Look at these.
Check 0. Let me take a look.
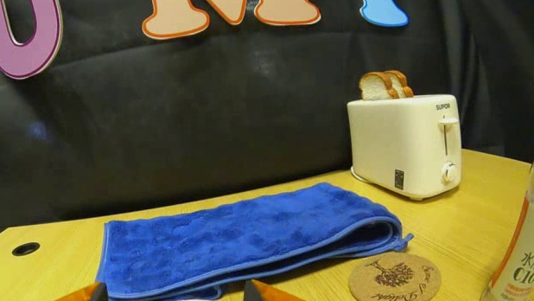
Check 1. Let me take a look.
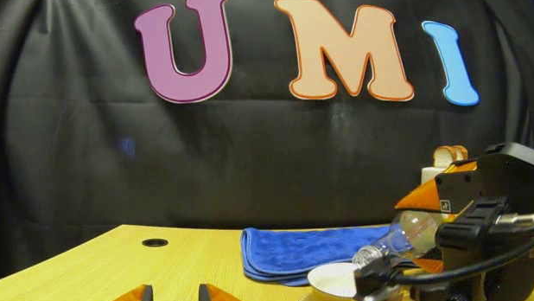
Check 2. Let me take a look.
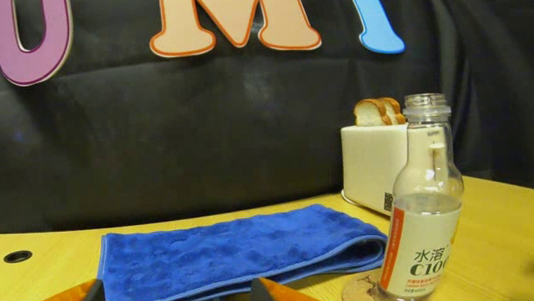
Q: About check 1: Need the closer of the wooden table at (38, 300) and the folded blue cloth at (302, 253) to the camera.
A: wooden table
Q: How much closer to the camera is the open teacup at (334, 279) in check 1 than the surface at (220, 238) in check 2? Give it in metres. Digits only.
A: 0.070
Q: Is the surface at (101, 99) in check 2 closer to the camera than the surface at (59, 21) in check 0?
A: No
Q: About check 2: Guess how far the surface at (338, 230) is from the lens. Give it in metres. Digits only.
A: 0.307
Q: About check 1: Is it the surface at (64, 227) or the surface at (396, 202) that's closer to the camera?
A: surface at (64, 227)
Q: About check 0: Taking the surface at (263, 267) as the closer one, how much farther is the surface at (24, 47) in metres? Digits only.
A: 0.104
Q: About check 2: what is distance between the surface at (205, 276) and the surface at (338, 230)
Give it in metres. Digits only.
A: 0.162
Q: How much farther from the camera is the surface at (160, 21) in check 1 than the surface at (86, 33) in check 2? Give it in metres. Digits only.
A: 0.210
